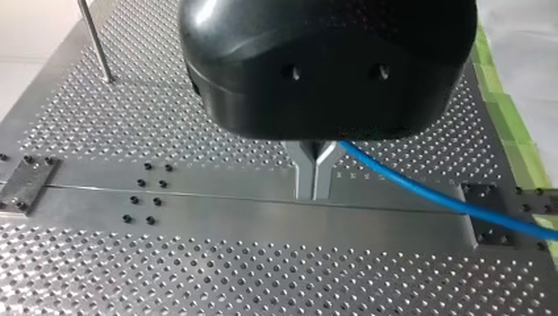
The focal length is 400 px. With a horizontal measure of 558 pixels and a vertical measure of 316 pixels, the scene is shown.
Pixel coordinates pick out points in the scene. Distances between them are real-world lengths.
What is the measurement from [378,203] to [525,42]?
56.1cm

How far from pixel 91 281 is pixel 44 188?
167 mm

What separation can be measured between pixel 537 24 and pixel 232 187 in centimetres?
79.2

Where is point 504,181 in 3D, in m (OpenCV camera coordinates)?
(0.318, 0.015, 0.577)

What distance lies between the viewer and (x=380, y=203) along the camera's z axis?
0.547 metres

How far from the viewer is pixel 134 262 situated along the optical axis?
1.576ft

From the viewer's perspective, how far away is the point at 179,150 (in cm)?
60.1

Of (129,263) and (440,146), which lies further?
(440,146)

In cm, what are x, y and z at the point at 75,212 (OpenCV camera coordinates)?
(-27.1, 5.5, 52.4)

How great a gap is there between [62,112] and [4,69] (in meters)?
1.492

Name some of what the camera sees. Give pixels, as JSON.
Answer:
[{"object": "cable", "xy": [428, 194]}]

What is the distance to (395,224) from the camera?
0.525 metres

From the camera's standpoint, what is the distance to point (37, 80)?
2.293 feet

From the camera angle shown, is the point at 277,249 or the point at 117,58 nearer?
the point at 277,249

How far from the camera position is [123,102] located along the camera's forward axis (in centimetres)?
66.9

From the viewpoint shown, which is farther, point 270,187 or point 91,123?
point 91,123

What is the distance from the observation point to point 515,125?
2.142ft

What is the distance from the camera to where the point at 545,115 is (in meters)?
0.674
